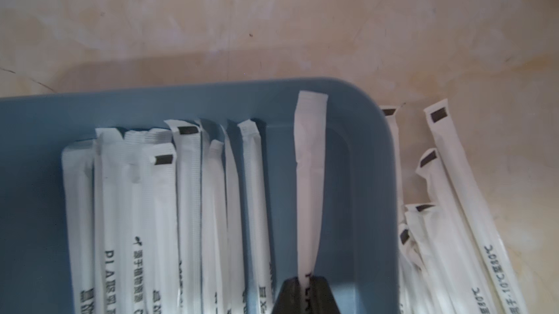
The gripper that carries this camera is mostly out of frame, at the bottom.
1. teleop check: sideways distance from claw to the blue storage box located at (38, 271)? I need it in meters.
0.140m left
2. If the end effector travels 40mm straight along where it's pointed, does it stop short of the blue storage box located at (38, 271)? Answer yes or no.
no
